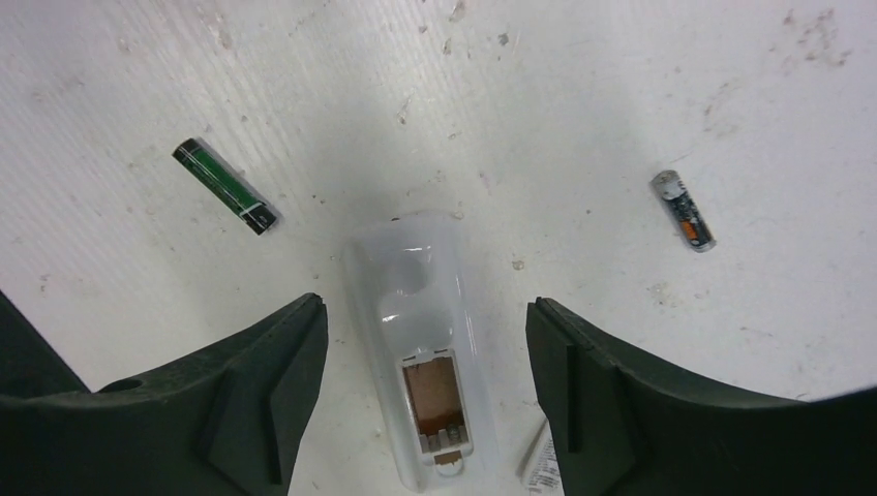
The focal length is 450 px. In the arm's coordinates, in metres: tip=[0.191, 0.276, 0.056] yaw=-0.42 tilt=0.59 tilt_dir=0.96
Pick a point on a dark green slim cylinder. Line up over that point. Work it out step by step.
Dark green slim cylinder: at (195, 159)
Spot straight below the gripper: (413, 257)
Gap right in the image ≈ -0.080 m
Gap up in the image ≈ 0.043 m
Image right, in the arm's axes = (cos(yaw), sin(yaw)) = (cos(-0.42), sin(-0.42)) = (0.913, -0.408)
Image up, in the arm's axes = (-sin(yaw), cos(yaw)) = (0.408, 0.913)
Move = gap right * image right + gap up * image up = -0.080 * (0.913, -0.408) + 0.043 * (0.408, 0.913) = (-0.055, 0.072) m
Target = tip + move = (0.191, 0.276) + (-0.055, 0.072) = (0.136, 0.348) m
Length of the move = sqrt((-0.055)^2 + 0.072^2) = 0.091 m
Lined up already (within 0.02 m)? 0.091 >= 0.02, so no
